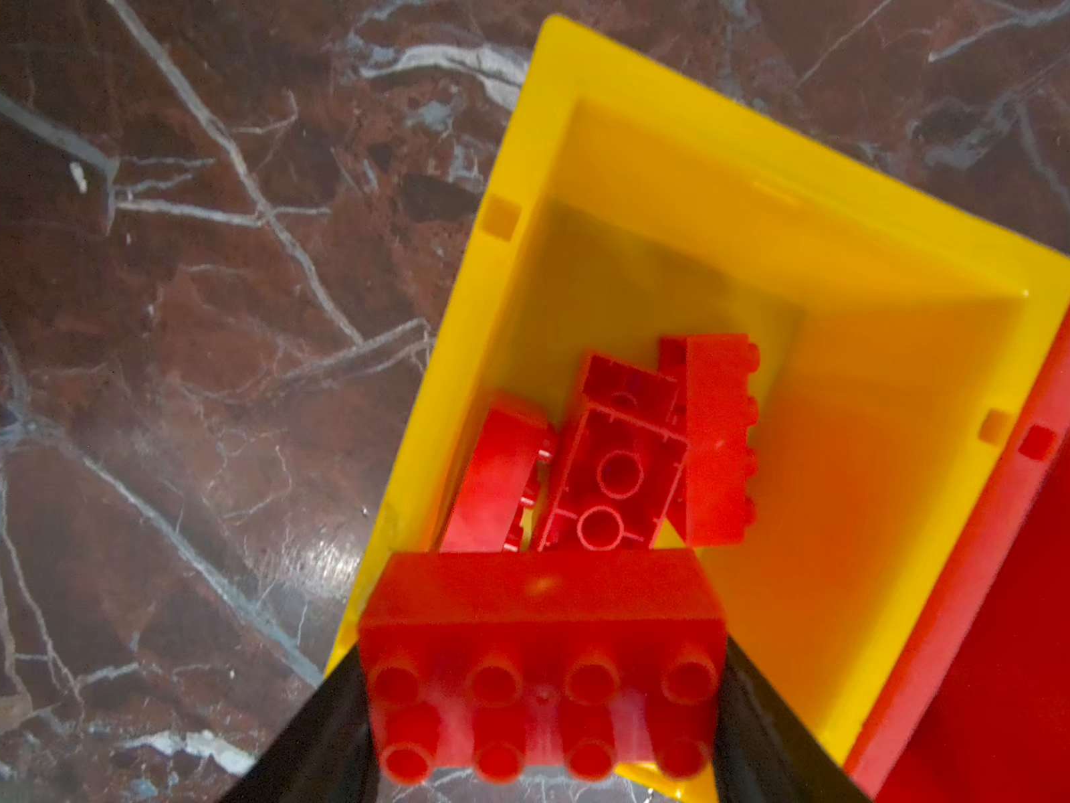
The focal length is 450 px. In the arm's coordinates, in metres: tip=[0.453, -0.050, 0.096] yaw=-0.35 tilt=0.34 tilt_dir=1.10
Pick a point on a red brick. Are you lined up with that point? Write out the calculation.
Red brick: at (541, 626)
Going straight down, the gripper lands at: (540, 660)
Error right in the picture ~ -0.001 m
Error up in the picture ~ 0.020 m
Picture right, in the arm's axes = (cos(yaw), sin(yaw)) = (cos(-0.35), sin(-0.35)) = (0.939, -0.343)
Picture up, in the arm's axes = (-sin(yaw), cos(yaw)) = (0.343, 0.939)
Move = error right * picture right + error up * picture up = -0.001 * (0.939, -0.343) + 0.020 * (0.343, 0.939) = (0.006, 0.019) m
Goal = tip + move = (0.453, -0.050) + (0.006, 0.019) = (0.459, -0.031) m
Length of the move = sqrt(0.006**2 + 0.019**2) = 0.01992 m
Lined up (within 0.02 m)? 0.01992 < 0.02, so yes
